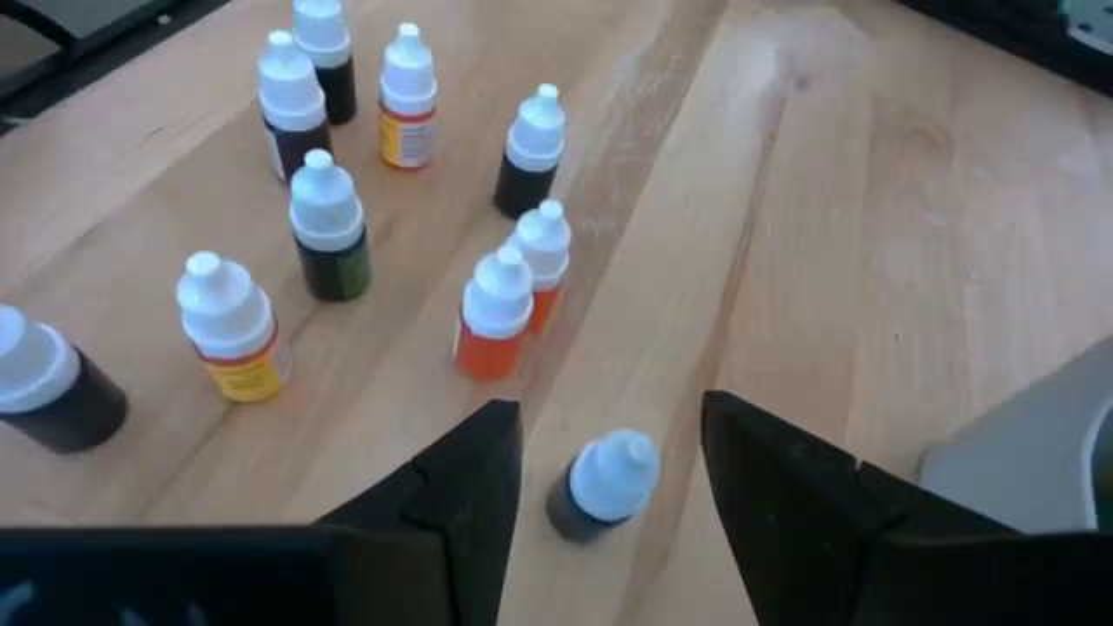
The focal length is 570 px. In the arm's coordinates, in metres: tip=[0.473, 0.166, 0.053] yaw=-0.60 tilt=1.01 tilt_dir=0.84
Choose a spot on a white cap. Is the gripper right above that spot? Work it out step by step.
White cap: at (599, 484)
Spot straight below the gripper: (595, 439)
Gap right in the picture ≈ 0.001 m
Gap up in the picture ≈ -0.007 m
Picture right, in the arm's axes = (cos(yaw), sin(yaw)) = (cos(-0.60), sin(-0.60)) = (0.825, -0.565)
Picture up, in the arm's axes = (-sin(yaw), cos(yaw)) = (0.565, 0.825)
Move = gap right × picture right + gap up × picture up = 0.001 × (0.825, -0.565) + (-0.007) × (0.565, 0.825) = (-0.003, -0.006) m
Target = tip + move = (0.473, 0.166) + (-0.003, -0.006) = (0.470, 0.160) m
Length of the move = √((-0.003)² + (-0.006)²) = 0.007 m
Lined up (within 0.02 m)? 0.007 < 0.02, so yes
